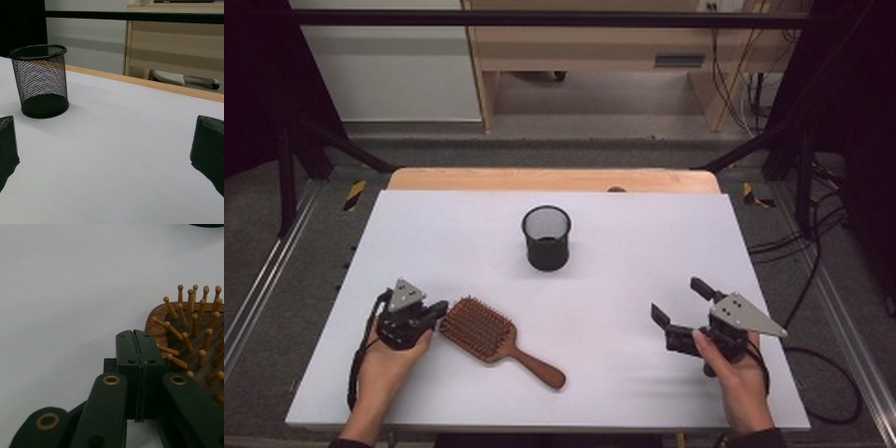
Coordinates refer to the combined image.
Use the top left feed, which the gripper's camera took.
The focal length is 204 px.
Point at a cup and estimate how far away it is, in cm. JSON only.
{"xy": [39, 81], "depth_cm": 29.8}
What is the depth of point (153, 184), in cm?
20.7
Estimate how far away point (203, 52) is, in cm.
124.9
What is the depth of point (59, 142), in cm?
27.1
